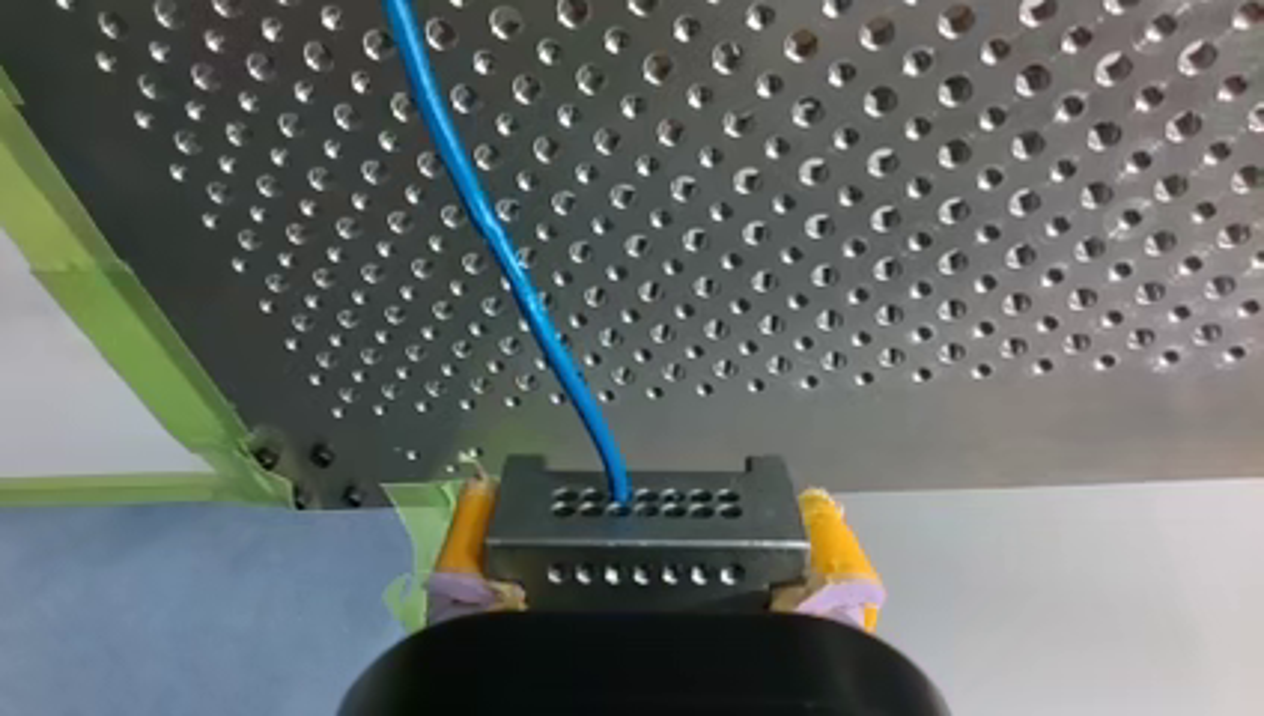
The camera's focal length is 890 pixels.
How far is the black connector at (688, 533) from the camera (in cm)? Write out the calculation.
Actual span ≈ 4.1 cm
Edges: (487, 531), (806, 535)
Span in the image = √((806 - 487)² + (535 - 531)²) = 319 px
Depth = focal length · actual span / span in the image = 890 · 4.1 / 319 = 11.4 cm
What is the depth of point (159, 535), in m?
0.582
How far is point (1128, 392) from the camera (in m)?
0.321
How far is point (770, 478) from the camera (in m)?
0.126
